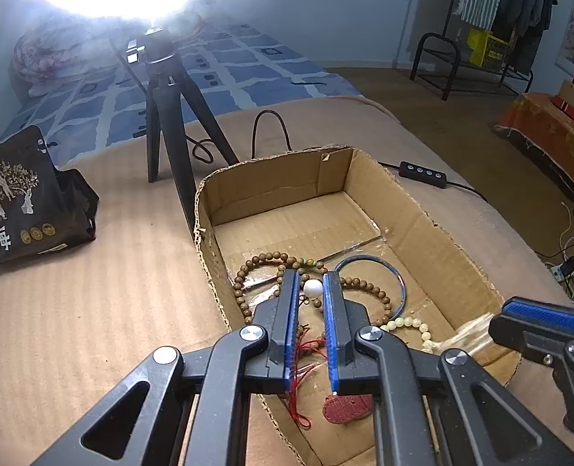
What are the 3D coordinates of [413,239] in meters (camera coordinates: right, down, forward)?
(0.116, 0.008, 0.240)

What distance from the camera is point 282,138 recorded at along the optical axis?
0.391 metres

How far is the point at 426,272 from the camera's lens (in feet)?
0.758

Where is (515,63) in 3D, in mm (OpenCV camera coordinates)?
(1896, -1378, 1413)

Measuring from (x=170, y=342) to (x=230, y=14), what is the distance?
1.512 m

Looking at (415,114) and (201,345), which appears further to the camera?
(415,114)

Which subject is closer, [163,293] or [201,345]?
[201,345]

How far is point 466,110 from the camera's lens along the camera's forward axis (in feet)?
4.424

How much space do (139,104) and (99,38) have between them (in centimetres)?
46.4

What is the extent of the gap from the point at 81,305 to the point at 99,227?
99mm

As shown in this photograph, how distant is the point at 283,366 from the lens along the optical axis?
73 millimetres

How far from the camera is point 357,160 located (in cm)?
28.0

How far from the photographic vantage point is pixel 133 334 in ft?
0.669

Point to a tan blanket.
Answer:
(58, 330)

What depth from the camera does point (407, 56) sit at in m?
1.677

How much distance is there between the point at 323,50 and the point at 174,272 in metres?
1.714

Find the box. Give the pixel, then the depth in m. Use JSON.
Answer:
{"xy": [403, 212], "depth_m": 0.243}

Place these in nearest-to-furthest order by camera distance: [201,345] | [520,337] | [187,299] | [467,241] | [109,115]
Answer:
[520,337], [201,345], [187,299], [467,241], [109,115]

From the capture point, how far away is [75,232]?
0.780 ft
